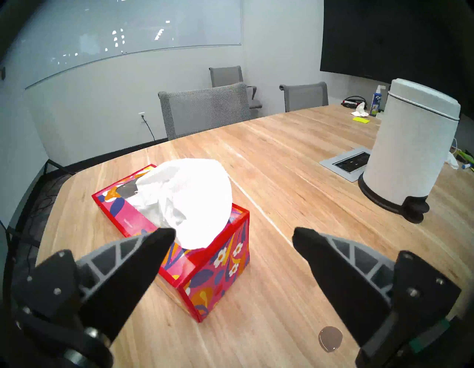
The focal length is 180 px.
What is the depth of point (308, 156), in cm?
58.4
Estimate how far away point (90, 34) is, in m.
1.406
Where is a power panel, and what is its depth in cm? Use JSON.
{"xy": [346, 164], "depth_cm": 53.3}
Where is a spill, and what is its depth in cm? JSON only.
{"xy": [330, 338], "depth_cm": 19.4}
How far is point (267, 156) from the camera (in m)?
0.594
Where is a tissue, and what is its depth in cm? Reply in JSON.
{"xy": [189, 197], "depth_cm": 21.5}
